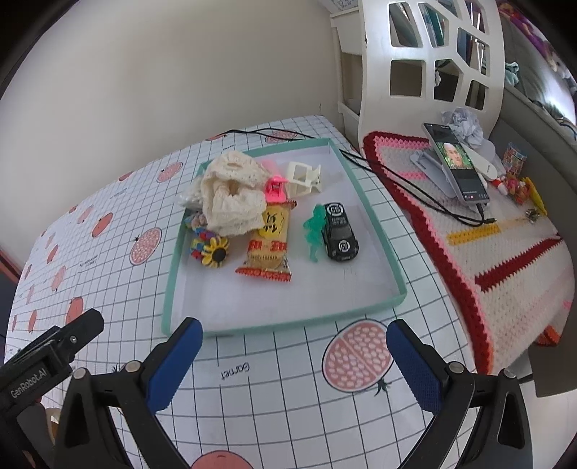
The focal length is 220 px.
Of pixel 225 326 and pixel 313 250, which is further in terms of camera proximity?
pixel 313 250

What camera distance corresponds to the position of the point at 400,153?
1.110 feet

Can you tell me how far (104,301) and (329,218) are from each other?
0.34 metres

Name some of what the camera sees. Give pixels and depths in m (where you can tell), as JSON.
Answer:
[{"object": "shallow teal-rimmed tray", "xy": [392, 274]}, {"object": "black cable", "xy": [415, 184]}, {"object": "snack packet", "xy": [268, 242], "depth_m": 0.225}, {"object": "pink clip", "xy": [276, 188], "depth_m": 0.257}, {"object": "yellow flower", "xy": [211, 249], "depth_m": 0.224}, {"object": "red-and-white crocheted mat", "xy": [487, 230]}]

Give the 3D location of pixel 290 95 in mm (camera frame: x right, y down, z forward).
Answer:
(-3, -429, 491)

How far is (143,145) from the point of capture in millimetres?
498

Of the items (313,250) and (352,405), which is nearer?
(352,405)

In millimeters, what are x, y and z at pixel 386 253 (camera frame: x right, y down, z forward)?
(94, -1, 207)

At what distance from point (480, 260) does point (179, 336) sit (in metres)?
0.32

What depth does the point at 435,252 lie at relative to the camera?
0.22 m

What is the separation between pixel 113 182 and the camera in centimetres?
47.0

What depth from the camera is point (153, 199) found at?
14.22 inches

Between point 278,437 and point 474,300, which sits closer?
point 278,437

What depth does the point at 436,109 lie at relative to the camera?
29.5 cm

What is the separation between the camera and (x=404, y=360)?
0.08 metres

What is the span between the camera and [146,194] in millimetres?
379

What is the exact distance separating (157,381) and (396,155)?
1.395 ft

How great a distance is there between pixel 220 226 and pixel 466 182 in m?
0.35
